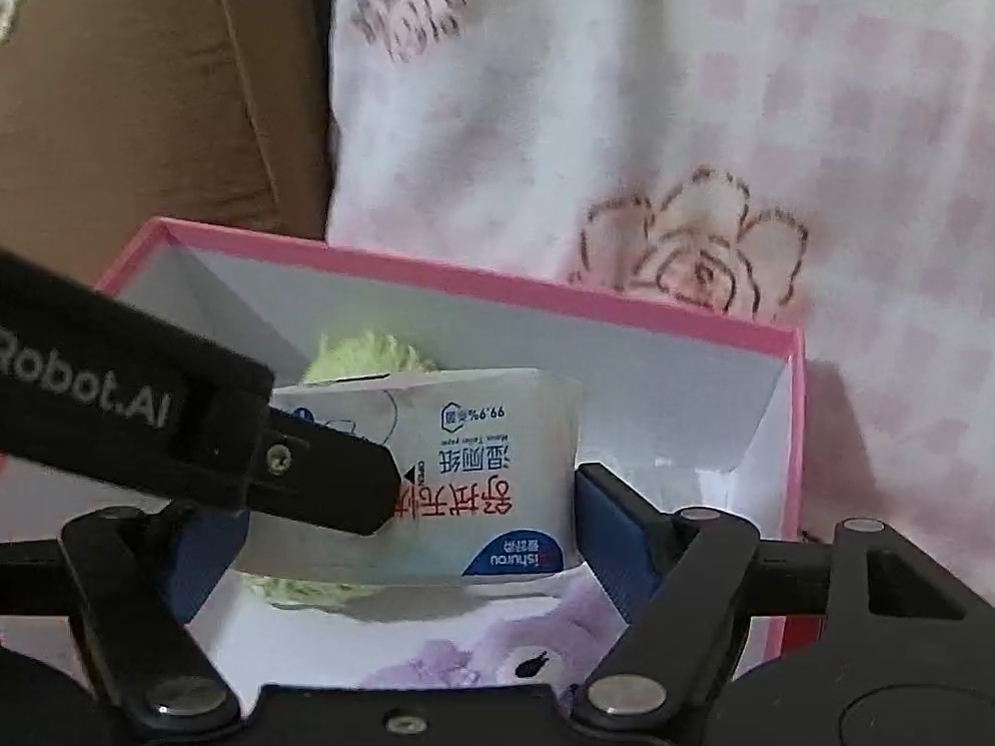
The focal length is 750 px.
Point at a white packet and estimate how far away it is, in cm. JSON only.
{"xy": [483, 447], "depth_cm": 12.9}
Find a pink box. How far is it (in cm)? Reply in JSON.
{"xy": [695, 402], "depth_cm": 29.2}
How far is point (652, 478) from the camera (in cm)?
32.5
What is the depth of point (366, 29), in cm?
32.4
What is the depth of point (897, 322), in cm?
24.4
